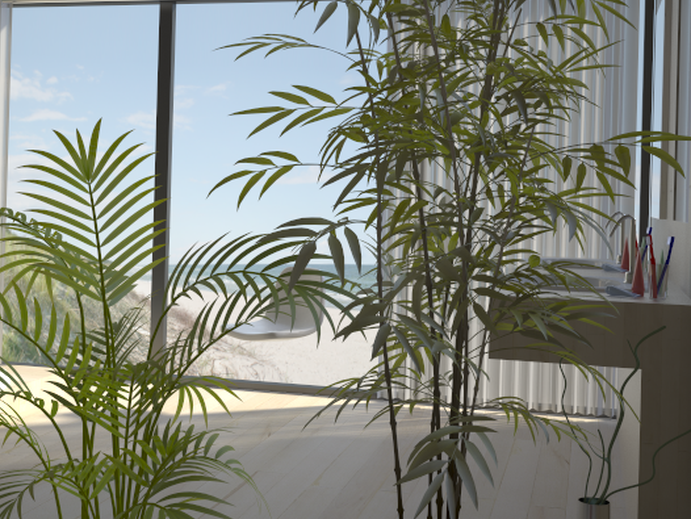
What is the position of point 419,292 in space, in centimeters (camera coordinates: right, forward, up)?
(11, 185, -5)

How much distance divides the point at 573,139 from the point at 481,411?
1388mm

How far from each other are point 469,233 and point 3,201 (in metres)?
4.63

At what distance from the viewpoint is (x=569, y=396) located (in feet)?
18.7

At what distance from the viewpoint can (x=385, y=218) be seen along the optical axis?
5.86 meters

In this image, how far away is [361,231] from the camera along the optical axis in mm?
16385

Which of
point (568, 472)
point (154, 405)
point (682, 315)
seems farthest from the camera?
point (568, 472)

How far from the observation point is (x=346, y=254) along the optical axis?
16.4 metres

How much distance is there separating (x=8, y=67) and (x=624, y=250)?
3.52m

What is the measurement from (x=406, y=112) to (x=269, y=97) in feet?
47.0

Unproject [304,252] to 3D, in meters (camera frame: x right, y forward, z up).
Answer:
(-0.07, 1.93, 0.01)

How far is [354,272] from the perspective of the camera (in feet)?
53.9

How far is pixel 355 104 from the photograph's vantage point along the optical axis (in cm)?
1629

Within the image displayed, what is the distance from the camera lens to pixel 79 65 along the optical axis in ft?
51.5

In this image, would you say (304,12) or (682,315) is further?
(304,12)

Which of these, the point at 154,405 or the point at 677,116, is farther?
the point at 677,116

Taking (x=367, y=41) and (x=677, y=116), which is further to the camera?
(x=367, y=41)

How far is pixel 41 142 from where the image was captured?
15.5m

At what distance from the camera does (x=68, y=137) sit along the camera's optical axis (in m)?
15.7

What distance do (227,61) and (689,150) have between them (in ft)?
43.1

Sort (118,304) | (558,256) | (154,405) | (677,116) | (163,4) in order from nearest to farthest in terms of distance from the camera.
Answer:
(154,405) → (677,116) → (558,256) → (163,4) → (118,304)

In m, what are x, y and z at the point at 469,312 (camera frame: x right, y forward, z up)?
(0.60, 5.76, -0.25)

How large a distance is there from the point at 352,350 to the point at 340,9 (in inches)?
188
